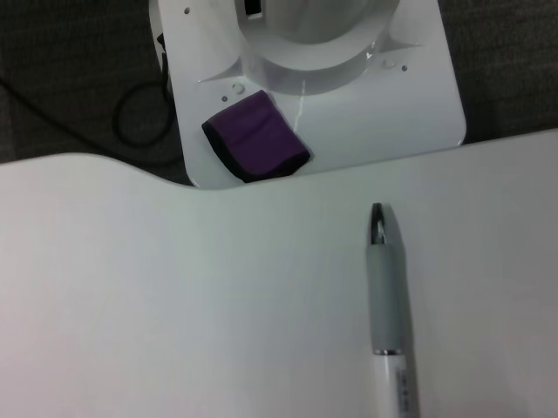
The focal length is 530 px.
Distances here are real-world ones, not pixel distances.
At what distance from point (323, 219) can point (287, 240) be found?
0.017m

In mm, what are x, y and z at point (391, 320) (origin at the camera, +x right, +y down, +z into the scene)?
(39, 40, 194)

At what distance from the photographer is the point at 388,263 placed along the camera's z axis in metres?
0.198

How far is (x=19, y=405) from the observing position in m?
0.197

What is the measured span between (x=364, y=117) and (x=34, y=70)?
0.689 m

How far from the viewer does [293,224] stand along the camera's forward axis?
20.7 cm

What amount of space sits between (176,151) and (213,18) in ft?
1.115

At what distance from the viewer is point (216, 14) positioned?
72.2cm

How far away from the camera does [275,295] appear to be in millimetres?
203

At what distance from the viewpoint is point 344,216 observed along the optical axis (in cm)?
20.8

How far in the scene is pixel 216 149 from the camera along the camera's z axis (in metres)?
0.703

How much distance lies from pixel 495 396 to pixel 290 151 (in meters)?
0.527

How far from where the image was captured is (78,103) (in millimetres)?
1028

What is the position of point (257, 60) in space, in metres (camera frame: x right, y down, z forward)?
(-0.033, -0.185, 0.653)

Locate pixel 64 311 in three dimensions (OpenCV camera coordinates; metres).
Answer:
(-0.083, 0.038, 0.202)

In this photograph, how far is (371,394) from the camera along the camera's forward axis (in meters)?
0.197

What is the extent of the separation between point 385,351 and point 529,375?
5.7 centimetres

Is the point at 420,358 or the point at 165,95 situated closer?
the point at 420,358

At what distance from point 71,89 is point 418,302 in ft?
3.240

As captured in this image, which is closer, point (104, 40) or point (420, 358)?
point (420, 358)
